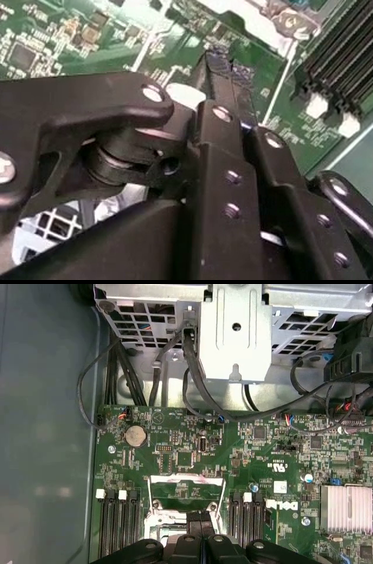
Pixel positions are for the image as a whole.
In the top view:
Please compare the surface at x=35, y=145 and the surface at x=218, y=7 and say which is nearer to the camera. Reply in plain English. In this photo, of the surface at x=35, y=145 and the surface at x=218, y=7, the one closer to the camera is the surface at x=35, y=145.
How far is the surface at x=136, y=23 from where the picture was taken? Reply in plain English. The z-distance from the camera to the surface at x=136, y=23 is 0.216 m.
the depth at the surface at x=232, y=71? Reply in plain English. The distance from the camera to the surface at x=232, y=71 is 0.159 m.
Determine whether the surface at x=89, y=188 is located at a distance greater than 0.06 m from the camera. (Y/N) Y
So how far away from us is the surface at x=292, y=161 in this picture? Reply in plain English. The distance from the camera to the surface at x=292, y=161 comes out to 0.123 m.
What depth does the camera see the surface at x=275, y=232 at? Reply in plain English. Looking through the camera, the surface at x=275, y=232 is about 0.100 m away.
